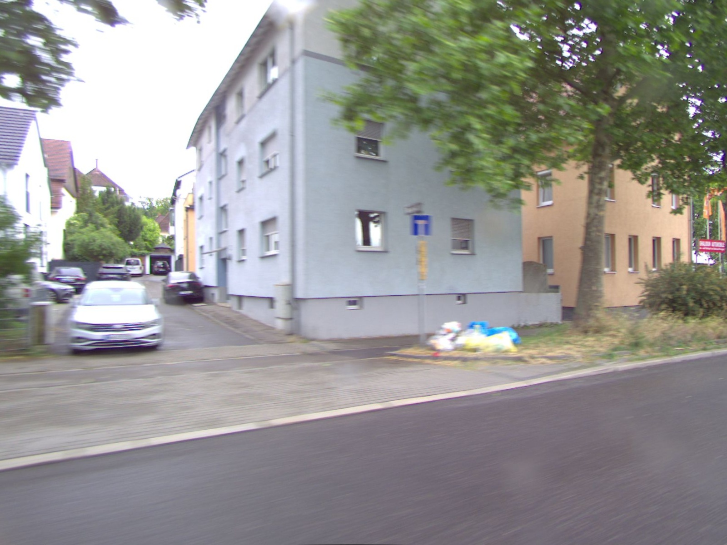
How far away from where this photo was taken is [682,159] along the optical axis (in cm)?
1339

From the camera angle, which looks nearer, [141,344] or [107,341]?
[107,341]

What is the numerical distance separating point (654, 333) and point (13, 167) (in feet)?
91.3

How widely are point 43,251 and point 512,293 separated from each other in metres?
14.5

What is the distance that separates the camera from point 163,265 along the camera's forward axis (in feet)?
161

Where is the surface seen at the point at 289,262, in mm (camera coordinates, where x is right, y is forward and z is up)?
(-2086, 12590, 277)

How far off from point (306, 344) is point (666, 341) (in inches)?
316

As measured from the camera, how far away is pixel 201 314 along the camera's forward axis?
16.9m

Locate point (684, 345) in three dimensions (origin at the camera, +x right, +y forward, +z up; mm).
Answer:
(6789, 9583, -1487)

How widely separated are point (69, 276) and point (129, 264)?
21.4 metres

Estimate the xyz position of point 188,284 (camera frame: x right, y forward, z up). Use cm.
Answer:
(-822, 2088, -56)

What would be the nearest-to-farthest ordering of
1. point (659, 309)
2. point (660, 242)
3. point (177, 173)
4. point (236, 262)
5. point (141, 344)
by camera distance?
point (141, 344)
point (659, 309)
point (236, 262)
point (660, 242)
point (177, 173)

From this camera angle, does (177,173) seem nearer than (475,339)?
No

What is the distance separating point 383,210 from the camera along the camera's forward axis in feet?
44.4

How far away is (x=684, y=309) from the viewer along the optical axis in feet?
39.0

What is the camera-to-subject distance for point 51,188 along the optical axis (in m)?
34.1

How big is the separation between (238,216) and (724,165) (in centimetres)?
1639

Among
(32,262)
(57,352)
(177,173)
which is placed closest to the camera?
(57,352)

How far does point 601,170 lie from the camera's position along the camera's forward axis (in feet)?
34.2

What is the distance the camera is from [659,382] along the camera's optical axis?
21.6 ft

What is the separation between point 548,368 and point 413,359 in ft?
7.93

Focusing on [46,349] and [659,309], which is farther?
[659,309]

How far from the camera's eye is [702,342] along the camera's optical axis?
10100 millimetres
